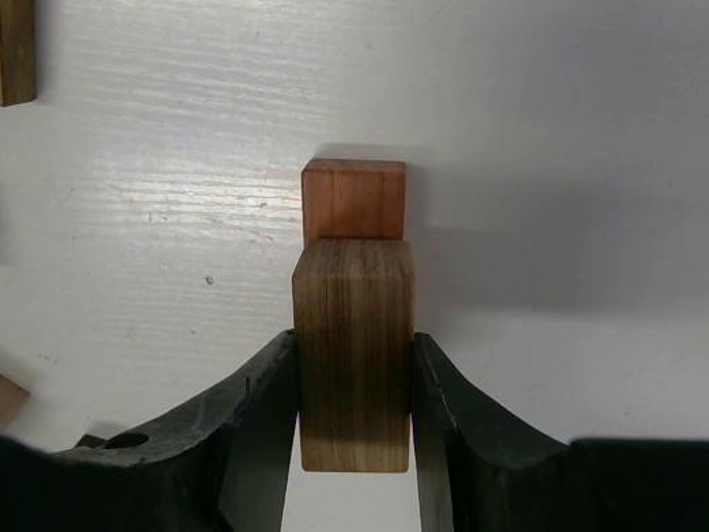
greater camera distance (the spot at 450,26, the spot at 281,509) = spot at 450,26
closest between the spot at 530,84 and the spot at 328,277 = spot at 328,277
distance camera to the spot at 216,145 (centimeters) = 16.6
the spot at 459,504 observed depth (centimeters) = 6.3
